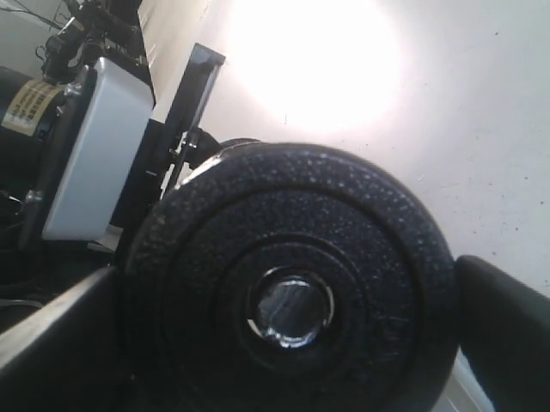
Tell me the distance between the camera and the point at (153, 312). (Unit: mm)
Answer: 95
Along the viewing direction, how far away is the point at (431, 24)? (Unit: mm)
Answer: 314
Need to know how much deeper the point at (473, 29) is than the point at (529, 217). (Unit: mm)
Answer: 77
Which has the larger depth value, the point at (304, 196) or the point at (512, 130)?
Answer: point at (512, 130)
